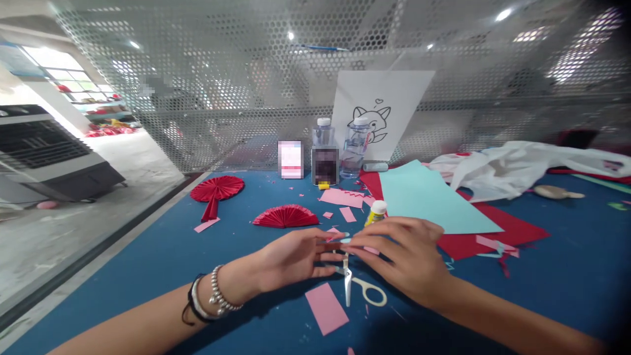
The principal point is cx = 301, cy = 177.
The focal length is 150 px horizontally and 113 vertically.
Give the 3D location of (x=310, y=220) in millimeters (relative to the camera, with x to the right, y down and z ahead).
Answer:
(19, 125, 341)

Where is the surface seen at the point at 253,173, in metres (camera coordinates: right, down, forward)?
(-0.180, -0.019, 0.570)

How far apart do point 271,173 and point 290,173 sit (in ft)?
0.269

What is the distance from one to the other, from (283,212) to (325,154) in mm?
234

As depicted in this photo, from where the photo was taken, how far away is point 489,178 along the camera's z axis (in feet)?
1.312

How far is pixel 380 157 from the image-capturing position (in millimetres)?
519

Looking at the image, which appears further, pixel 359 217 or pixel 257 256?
pixel 359 217

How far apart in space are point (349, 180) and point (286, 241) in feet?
1.221

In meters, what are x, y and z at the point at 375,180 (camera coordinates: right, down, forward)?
(0.228, 0.015, 0.479)

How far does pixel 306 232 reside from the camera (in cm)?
19.9

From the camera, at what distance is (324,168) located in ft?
1.427

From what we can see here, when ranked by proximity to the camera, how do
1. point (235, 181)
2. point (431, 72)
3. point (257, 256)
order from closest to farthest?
point (257, 256), point (431, 72), point (235, 181)

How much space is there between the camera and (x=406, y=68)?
0.339 metres

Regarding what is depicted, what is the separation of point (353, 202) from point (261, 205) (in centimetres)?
23.9

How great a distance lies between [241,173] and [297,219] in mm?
349

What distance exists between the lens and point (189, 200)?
0.438m

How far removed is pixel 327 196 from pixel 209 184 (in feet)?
1.197

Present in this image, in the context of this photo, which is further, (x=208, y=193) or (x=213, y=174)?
(x=213, y=174)

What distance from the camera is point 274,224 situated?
32.8cm

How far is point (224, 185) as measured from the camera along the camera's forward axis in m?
0.475

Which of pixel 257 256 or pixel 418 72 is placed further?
pixel 418 72

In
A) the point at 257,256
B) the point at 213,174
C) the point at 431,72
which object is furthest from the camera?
the point at 213,174

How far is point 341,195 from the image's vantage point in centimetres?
42.5
